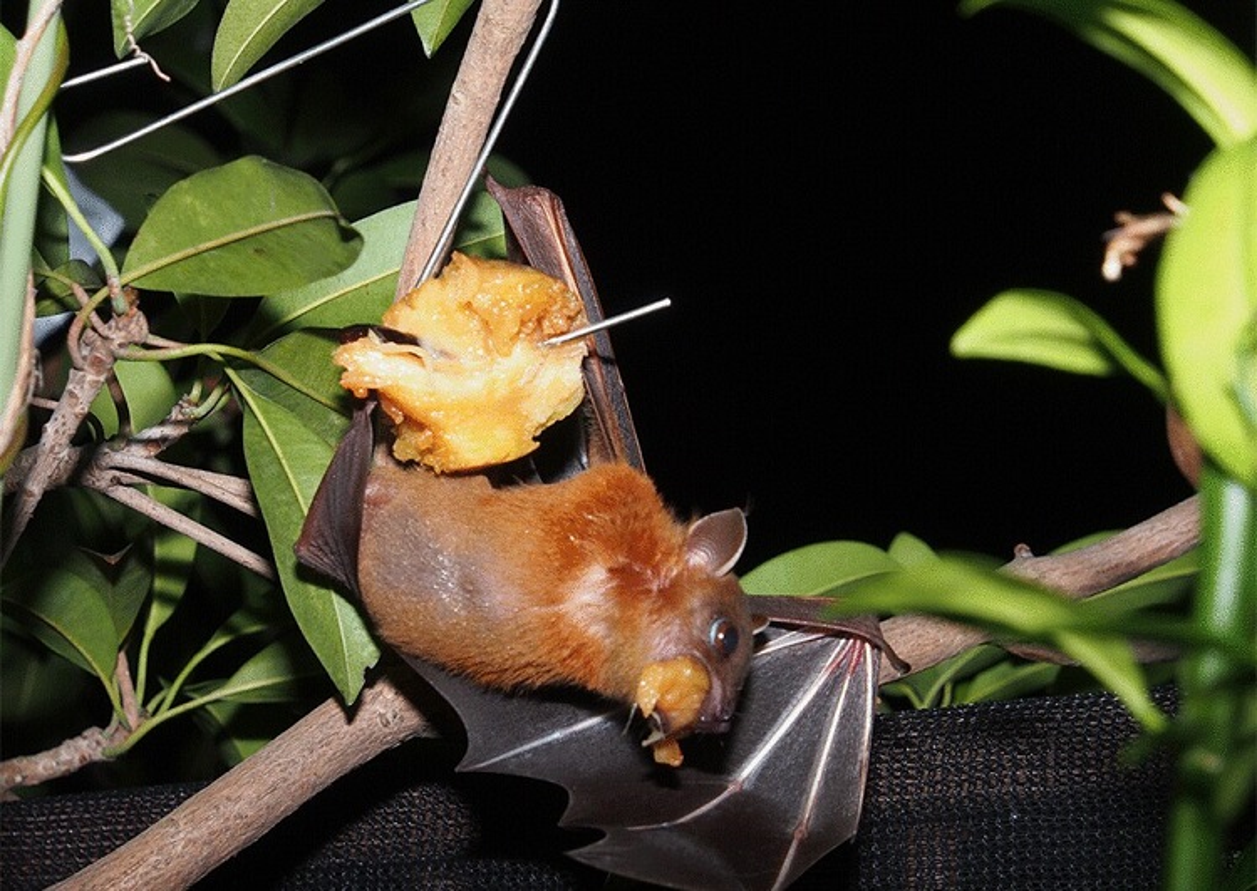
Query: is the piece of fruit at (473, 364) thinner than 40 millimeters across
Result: No
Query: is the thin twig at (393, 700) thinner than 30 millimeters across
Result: Yes
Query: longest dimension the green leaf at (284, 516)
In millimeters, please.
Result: 94 millimeters
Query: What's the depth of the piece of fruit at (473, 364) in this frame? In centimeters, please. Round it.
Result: 48 centimeters
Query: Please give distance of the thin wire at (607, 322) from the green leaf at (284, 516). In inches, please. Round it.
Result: 4 inches
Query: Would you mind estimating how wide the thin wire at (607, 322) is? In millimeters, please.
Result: 2 millimeters
